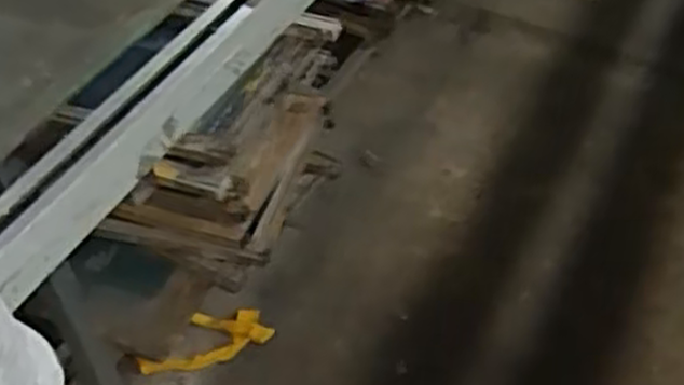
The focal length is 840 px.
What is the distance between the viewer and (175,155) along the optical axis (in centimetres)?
129.6

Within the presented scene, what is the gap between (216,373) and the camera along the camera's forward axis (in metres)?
1.535

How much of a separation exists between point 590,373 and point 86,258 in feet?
3.014

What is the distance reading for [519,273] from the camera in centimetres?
161.8

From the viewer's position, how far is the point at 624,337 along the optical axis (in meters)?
1.577

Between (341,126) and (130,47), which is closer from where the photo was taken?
(130,47)

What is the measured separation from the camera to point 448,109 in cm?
195.3

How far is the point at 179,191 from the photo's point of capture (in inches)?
54.66

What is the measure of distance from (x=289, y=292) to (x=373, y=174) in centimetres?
31.8

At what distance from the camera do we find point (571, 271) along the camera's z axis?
1.617 m

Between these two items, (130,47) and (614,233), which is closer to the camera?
(130,47)

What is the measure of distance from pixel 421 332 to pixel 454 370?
0.330ft

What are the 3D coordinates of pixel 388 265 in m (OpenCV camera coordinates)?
(0.100, 0.153, 1.719)

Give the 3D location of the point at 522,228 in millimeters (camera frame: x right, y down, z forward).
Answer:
(379, 75, 1713)

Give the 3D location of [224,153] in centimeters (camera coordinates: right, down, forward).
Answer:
(-17.2, -5.7, 129.7)

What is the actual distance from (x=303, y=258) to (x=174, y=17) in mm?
811

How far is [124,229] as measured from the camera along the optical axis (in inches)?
56.52

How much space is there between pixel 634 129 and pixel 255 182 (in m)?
0.885

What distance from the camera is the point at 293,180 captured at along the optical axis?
5.151ft

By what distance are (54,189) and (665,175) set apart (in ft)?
4.452
